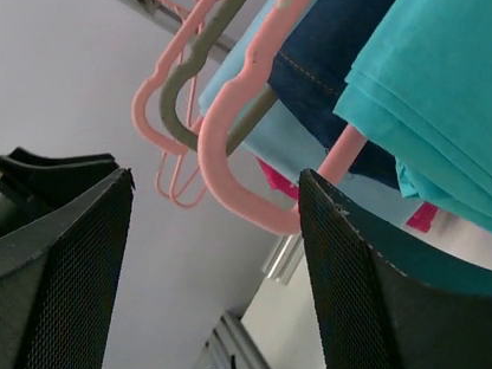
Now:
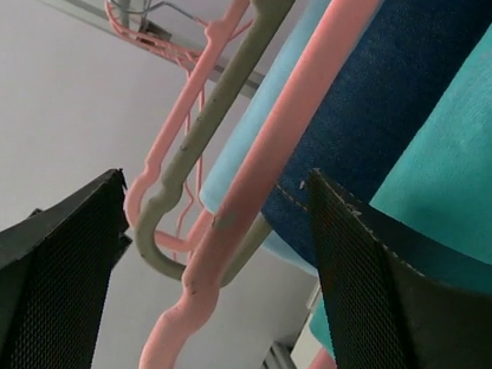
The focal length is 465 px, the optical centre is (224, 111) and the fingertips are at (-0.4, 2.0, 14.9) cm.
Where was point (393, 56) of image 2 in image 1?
out of view
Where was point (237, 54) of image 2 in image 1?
out of view
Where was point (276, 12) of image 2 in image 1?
out of view
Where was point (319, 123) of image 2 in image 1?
[325, 4]
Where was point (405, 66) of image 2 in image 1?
out of view
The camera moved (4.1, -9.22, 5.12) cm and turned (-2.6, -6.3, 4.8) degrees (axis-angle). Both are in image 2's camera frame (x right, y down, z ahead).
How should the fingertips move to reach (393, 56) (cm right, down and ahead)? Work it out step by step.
Same point in image 1: out of view, so can't triangulate
Estimated depth ≈ 20.6 cm
Right of the camera = (x − centre x) × depth / focal length = (393 − 224) × 20.6 / 465 = 7.5 cm
Down from the camera = (y − centre y) × depth / focal length = (56 − 111) × 20.6 / 465 = -2.4 cm
Offset = (right, down, depth) − fingertips = (7.5, -2.4, 20.6) − (-0.4, 2.0, 14.9) = (7.9, -4.4, 5.7) cm
Is that point where the fingertips would close? no
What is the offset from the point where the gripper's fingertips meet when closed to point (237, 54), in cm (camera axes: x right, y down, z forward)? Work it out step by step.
Same point in image 1: out of view, so can't triangulate
Estimated depth ≈ 21.5 cm
Right of the camera = (x − centre x) × depth / focal length = (237 − 224) × 21.5 / 465 = 0.6 cm
Down from the camera = (y − centre y) × depth / focal length = (54 − 111) × 21.5 / 465 = -2.6 cm
Offset = (right, down, depth) − fingertips = (0.6, -2.6, 21.5) − (-0.4, 2.0, 14.9) = (1.0, -4.6, 6.6) cm
Is that point where the fingertips would close? no
